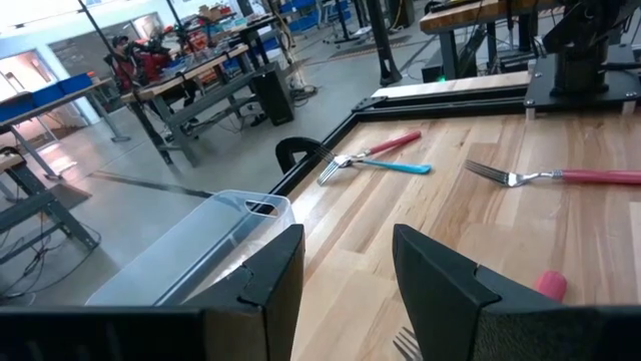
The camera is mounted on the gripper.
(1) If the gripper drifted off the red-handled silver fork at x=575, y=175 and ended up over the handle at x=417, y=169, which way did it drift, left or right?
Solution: Left
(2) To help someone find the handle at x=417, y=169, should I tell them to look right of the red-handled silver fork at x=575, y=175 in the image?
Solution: No
